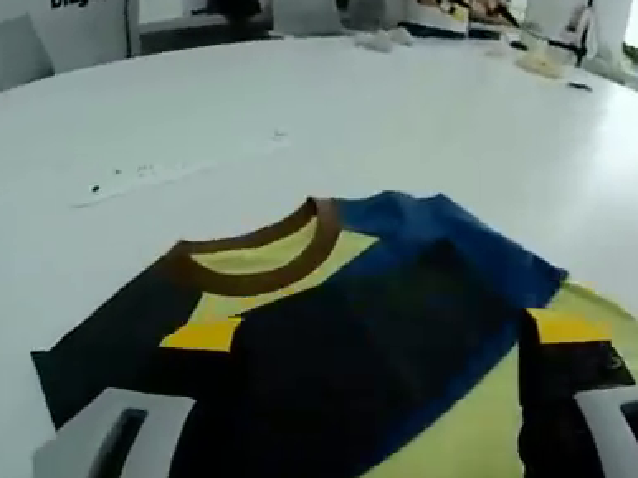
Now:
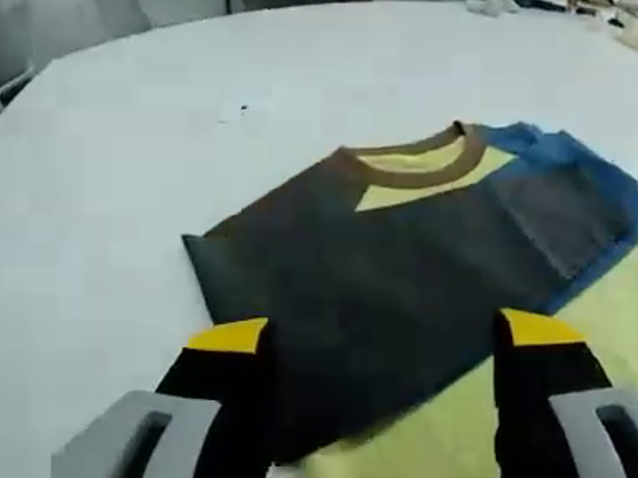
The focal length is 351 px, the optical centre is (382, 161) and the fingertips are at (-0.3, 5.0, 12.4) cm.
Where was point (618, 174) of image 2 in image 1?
[503, 246]
